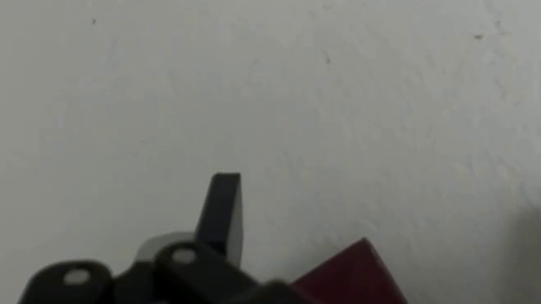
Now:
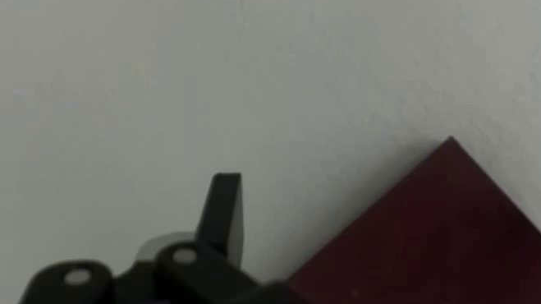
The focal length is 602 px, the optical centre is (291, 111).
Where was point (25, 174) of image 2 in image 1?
out of view
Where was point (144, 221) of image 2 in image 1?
out of view
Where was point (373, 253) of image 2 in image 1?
out of view
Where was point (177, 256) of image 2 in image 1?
on the gripper
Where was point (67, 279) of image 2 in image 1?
on the gripper
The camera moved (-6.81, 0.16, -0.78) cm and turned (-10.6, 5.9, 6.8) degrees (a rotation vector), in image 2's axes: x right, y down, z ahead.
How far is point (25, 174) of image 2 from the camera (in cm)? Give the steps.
Match in image 1: out of view, so can't triangulate
Estimated depth ≈ 22.1 cm
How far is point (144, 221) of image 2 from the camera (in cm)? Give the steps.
Match in image 1: out of view, so can't triangulate
Estimated depth ≈ 21.1 cm
